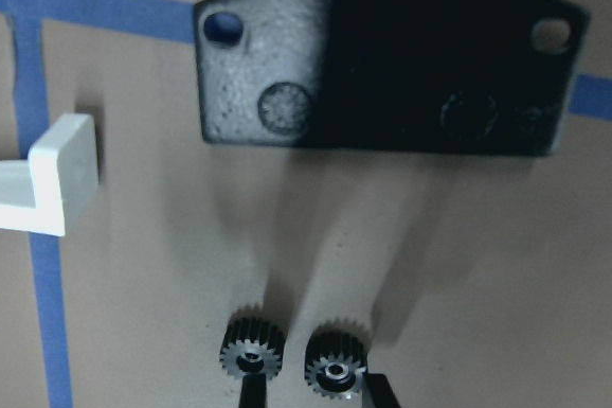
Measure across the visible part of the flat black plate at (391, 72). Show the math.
Physical size: about 8.8 cm
Edges: (196, 53), (574, 70)
Size in pixels = sqrt((574 - 196)^2 + (70 - 53)^2) = 378 px
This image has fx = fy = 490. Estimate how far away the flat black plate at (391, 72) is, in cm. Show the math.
Depth = focal length * physical size / size in pixels = 490 * 8.8 / 378 = 11.4 cm
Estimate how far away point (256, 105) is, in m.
0.12
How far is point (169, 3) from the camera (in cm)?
12.3
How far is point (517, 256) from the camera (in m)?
0.15
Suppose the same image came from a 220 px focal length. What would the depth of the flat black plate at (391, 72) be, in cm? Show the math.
Depth = focal length * physical size / size in pixels = 220 * 8.8 / 378 = 5.1 cm
